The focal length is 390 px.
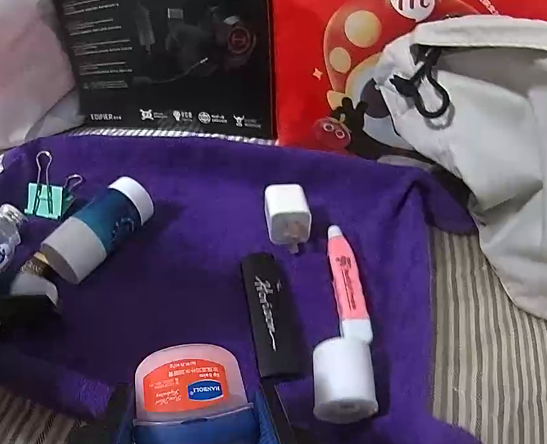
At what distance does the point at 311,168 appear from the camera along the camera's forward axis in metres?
0.277

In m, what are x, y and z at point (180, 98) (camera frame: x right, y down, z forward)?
(-0.084, -0.122, 0.356)

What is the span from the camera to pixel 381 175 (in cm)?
26.3

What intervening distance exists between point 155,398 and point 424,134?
0.684 feet

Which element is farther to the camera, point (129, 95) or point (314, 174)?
point (129, 95)

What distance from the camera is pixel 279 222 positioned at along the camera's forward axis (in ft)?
0.793

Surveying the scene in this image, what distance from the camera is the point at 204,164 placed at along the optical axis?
0.293 m

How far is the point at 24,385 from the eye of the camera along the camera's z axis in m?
0.148

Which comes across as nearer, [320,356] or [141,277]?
[320,356]

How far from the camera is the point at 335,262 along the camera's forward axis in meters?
0.227

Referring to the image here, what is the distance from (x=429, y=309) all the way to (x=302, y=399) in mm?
78

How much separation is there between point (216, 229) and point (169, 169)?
2.89 inches

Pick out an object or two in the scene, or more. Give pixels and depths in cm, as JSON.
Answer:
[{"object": "small lip balm jar", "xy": [184, 388], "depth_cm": 9.9}]

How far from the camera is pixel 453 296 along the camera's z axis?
0.759 feet

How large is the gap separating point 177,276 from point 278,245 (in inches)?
2.66

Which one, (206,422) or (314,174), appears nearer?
(206,422)

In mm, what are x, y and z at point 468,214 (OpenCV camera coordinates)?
(143, -11, 260)

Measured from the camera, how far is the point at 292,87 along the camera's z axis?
1.035 ft
